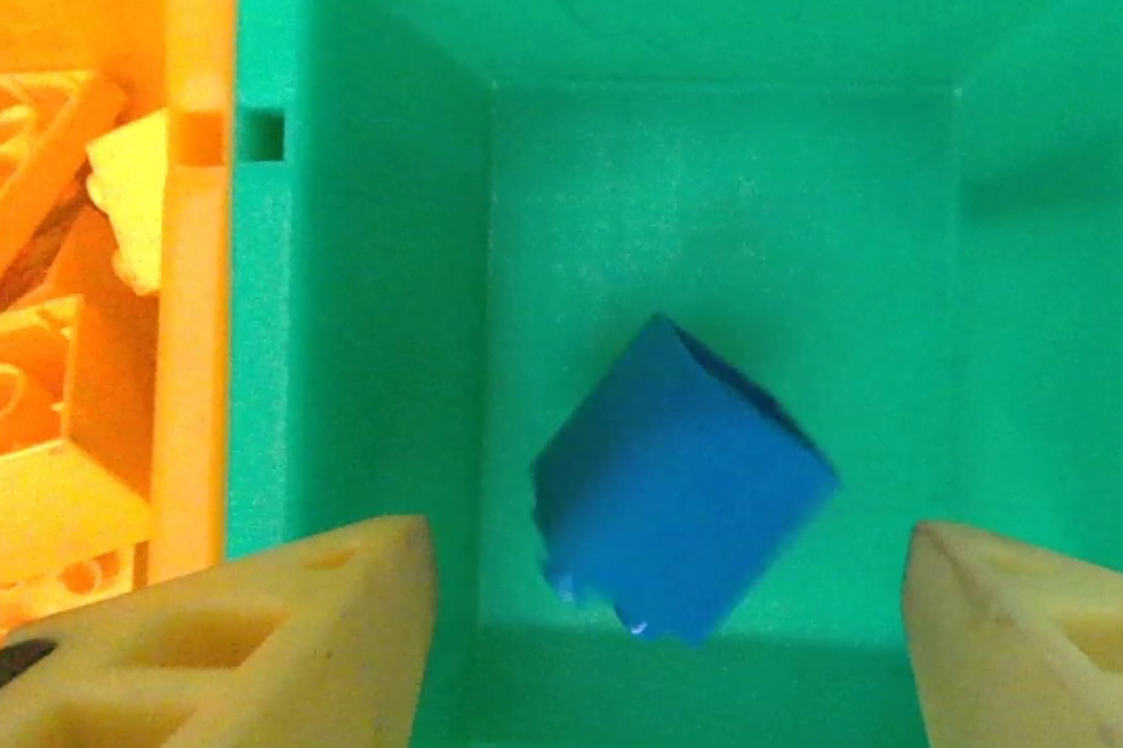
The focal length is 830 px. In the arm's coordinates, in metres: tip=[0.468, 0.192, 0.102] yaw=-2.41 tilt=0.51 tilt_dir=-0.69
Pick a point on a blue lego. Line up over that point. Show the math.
Blue lego: pixel (684, 485)
Spot straight below the gripper: (690, 483)
Offset right in the image ~ -0.001 m
Offset up in the image ~ -0.001 m
Image right, in the arm's axes = (cos(yaw), sin(yaw)) = (cos(-2.41), sin(-2.41)) = (-0.744, -0.668)
Image up, in the arm's axes = (-sin(yaw), cos(yaw)) = (0.668, -0.744)
Move = offset right * image right + offset up * image up = -0.001 * (-0.744, -0.668) + (-0.001) * (0.668, -0.744) = (0.000, 0.001) m
Goal = tip + move = (0.468, 0.192) + (0.000, 0.001) = (0.468, 0.193) m
Distance to move = sqrt(0.000**2 + 0.001**2) = 0.001 m
Lined up to begin with (within 0.02 m)? 0.001 < 0.02, so yes
